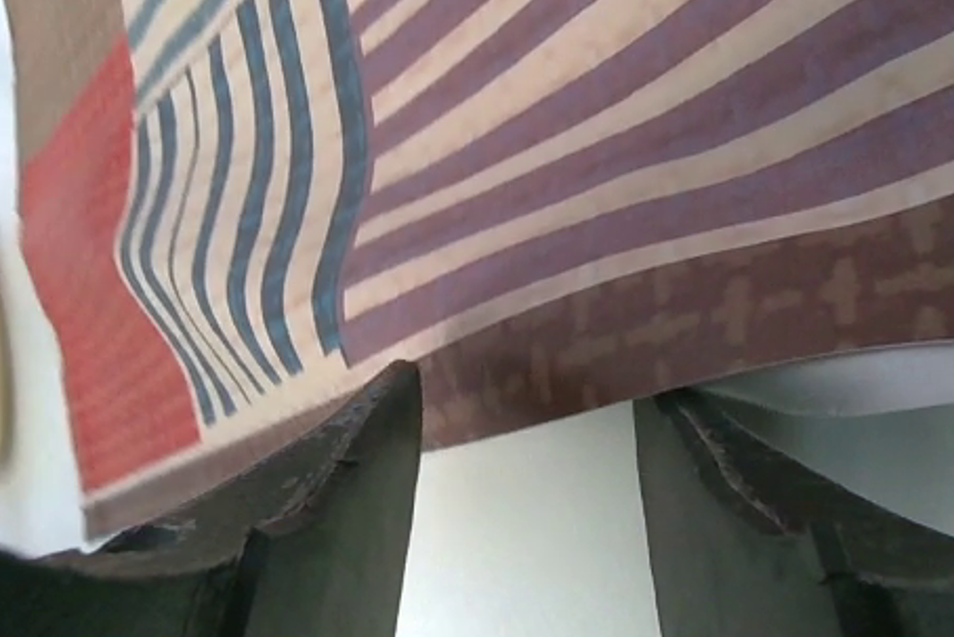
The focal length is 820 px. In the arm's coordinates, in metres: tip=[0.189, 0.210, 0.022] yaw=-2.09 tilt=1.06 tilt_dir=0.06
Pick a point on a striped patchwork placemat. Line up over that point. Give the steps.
Striped patchwork placemat: pixel (576, 93)
Going straight down, the gripper lands at: (556, 368)
Gap right in the image ≈ -0.001 m
Gap up in the image ≈ 0.052 m
Image right, in the arm's axes = (cos(yaw), sin(yaw)) = (cos(-2.09), sin(-2.09)) = (-0.496, -0.868)
Image up, in the arm's axes = (-sin(yaw), cos(yaw)) = (0.868, -0.496)
Move = gap right × image right + gap up × image up = -0.001 × (-0.496, -0.868) + 0.052 × (0.868, -0.496) = (0.046, -0.025) m
Target = tip + move = (0.189, 0.210) + (0.046, -0.025) = (0.235, 0.185) m
Distance to move = √(0.046² + (-0.025)²) = 0.052 m
Lined up to begin with (within 0.02 m)? 0.052 ≥ 0.02, so no
